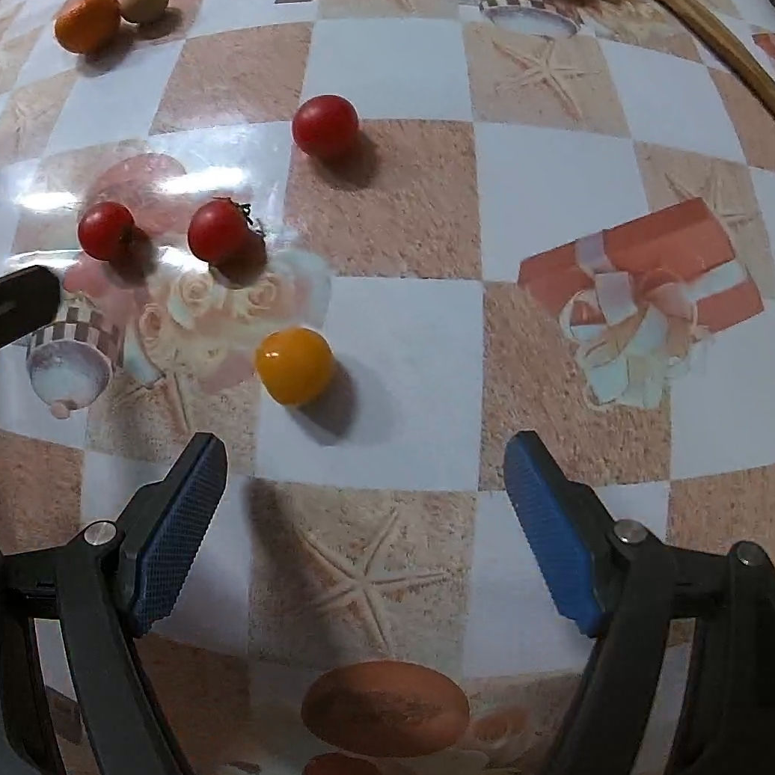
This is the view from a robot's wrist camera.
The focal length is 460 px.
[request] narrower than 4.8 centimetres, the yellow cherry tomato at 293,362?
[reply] Yep.
